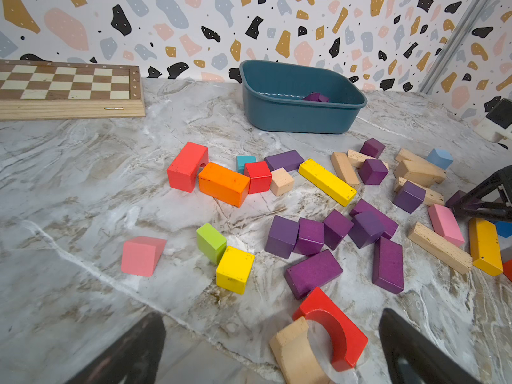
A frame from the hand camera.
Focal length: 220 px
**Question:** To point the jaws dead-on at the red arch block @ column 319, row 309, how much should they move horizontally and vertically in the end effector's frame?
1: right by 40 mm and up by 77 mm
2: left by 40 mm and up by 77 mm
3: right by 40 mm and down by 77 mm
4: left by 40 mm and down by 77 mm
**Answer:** 3

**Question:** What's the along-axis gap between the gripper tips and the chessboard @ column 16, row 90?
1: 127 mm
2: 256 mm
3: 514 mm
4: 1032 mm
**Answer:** 2

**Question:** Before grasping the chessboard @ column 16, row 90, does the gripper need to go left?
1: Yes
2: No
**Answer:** 1

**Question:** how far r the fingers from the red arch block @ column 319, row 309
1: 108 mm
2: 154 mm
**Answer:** 1

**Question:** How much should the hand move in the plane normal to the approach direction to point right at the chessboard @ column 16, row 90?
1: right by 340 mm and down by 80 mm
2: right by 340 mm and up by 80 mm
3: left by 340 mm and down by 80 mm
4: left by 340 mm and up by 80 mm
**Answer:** 4

